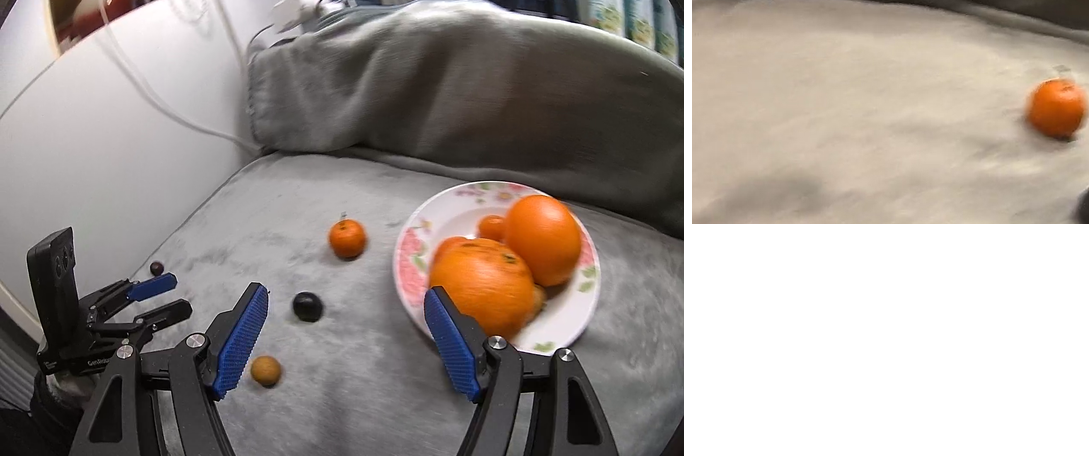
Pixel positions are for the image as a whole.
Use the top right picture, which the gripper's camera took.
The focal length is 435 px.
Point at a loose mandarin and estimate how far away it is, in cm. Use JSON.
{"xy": [1058, 109], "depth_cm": 24.6}
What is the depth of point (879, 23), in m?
0.325
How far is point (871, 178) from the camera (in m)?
0.204
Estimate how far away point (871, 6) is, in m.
0.349
